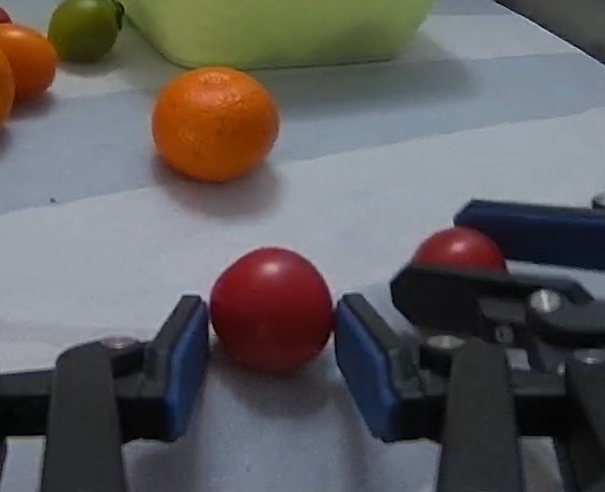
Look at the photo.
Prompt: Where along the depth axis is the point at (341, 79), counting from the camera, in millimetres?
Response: roughly 311 millimetres

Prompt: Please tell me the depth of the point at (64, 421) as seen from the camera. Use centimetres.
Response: roughly 8.3 centimetres

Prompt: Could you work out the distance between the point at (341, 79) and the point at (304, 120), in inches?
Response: roughly 2.0 inches

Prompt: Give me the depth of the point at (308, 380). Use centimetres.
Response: roughly 17.5 centimetres

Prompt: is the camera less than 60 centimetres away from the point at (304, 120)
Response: yes

